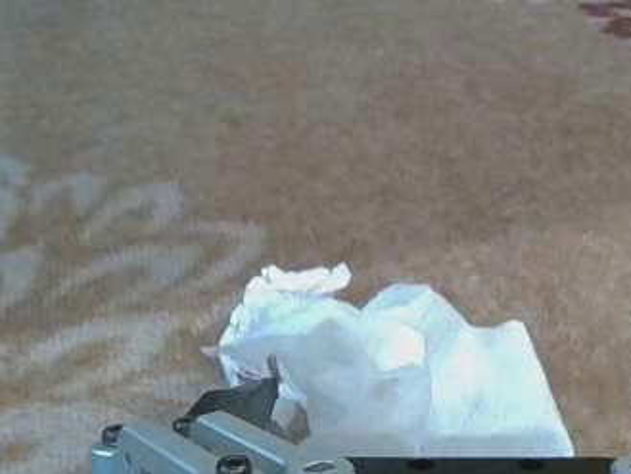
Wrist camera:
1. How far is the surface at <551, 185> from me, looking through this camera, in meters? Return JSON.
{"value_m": 0.389}
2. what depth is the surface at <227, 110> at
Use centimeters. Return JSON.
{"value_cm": 46.4}
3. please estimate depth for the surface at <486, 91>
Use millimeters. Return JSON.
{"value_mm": 480}
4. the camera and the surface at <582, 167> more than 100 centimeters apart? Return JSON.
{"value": false}
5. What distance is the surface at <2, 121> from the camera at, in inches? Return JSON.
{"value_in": 18.0}
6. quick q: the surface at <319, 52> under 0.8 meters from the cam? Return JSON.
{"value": true}
